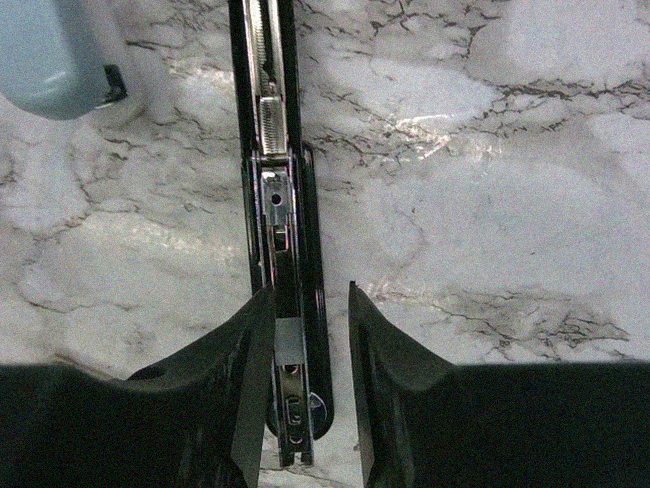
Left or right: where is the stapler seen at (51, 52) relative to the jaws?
left
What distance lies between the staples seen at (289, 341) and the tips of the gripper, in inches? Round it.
1
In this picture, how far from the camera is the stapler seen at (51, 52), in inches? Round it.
5
